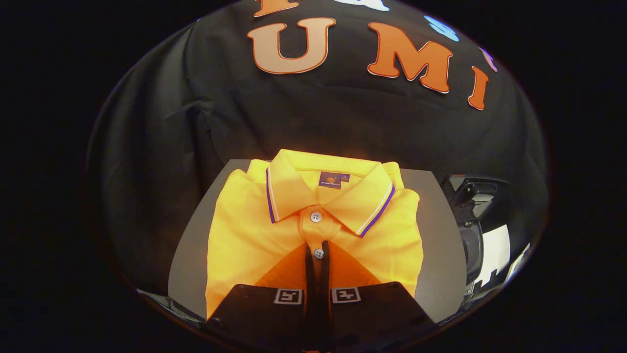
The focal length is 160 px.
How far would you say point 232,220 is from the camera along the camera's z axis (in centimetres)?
17.7

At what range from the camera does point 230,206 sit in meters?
0.19

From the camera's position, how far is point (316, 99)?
1.804 feet

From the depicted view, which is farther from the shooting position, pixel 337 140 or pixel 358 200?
pixel 337 140

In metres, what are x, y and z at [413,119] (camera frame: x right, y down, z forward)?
(0.424, -0.299, 0.556)

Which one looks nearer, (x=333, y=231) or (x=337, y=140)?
(x=333, y=231)

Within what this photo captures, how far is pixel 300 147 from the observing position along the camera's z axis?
2.429 feet

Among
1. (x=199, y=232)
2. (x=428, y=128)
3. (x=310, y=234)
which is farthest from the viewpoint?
(x=428, y=128)

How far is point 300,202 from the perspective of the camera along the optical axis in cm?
19.2

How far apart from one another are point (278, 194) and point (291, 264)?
0.11 m

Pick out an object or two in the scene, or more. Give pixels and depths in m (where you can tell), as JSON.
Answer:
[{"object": "grey table", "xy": [436, 245], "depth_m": 0.154}, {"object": "folded yellow polo shirt", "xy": [313, 230], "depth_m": 0.167}, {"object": "dark machine", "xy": [472, 201]}]

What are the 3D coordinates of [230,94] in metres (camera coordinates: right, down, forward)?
(-0.391, -0.433, 0.528)

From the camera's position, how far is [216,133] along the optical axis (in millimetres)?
645

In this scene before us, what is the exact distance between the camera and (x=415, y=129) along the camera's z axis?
59.1cm

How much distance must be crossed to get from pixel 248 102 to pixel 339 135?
44.5 cm

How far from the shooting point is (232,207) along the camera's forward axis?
0.624 ft

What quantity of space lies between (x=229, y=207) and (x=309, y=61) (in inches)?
23.37

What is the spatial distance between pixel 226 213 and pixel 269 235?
0.07 meters
